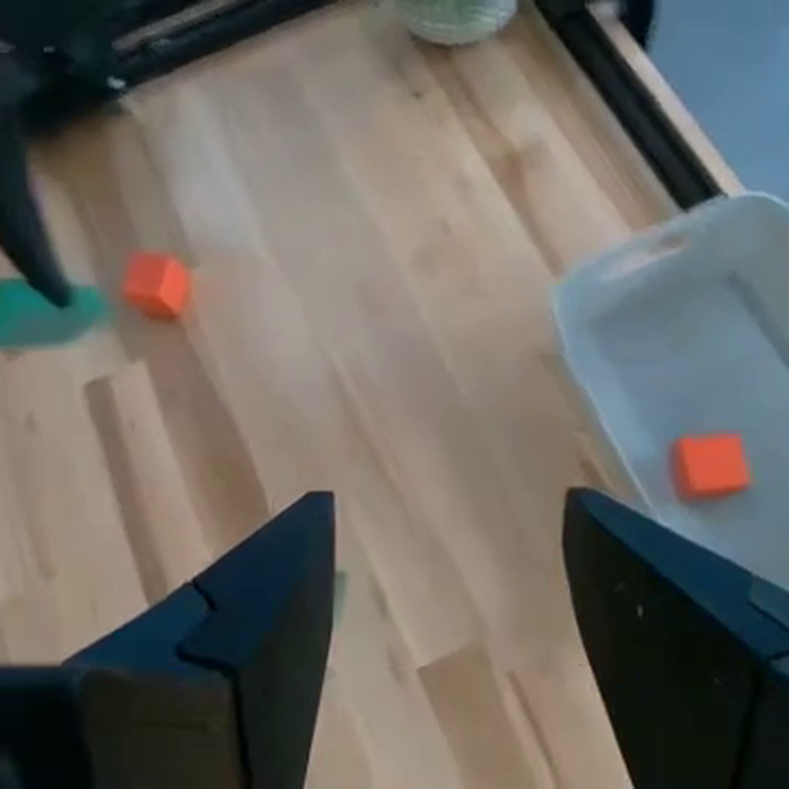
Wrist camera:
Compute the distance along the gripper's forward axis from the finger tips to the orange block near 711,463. Looks like 254 mm.
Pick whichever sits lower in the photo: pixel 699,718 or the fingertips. Pixel 699,718 is lower in the photo.
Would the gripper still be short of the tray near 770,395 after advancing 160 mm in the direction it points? yes
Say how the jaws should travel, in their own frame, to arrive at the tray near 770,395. Move the gripper 216 mm right, 93 mm down and 304 mm forward.
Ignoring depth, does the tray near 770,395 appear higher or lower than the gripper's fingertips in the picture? The tray near 770,395 is higher in the picture.
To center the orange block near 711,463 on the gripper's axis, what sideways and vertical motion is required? Shift 163 mm right and 114 mm down.
